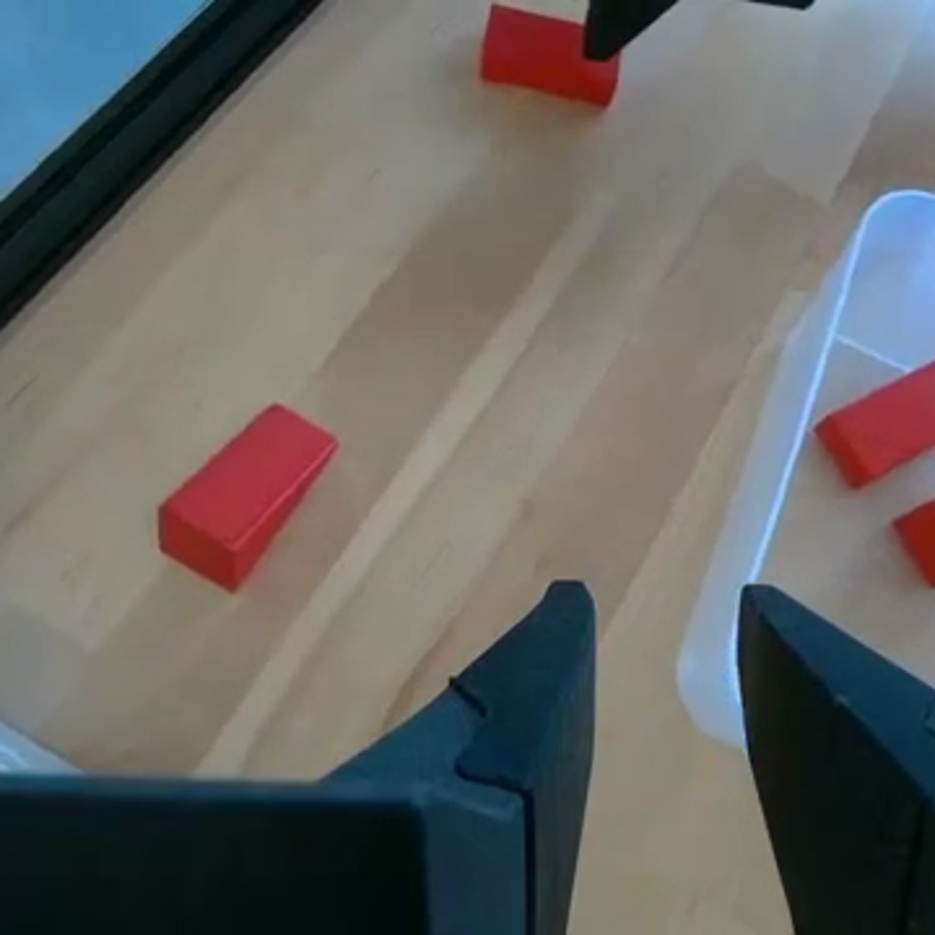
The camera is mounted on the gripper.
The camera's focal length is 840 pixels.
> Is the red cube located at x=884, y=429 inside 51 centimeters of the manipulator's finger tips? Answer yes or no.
yes
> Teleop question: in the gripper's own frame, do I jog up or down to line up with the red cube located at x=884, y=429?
To aim directly at the red cube located at x=884, y=429, the end effector must shift, in its own frame, down.
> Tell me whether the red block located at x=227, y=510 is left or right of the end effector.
Pretty sure it's left.
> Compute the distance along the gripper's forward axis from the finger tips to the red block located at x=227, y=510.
Approximately 15.6 centimeters.
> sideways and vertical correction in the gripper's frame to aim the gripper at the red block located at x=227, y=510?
Shift 12.7 centimeters to the left and 4.8 centimeters down.
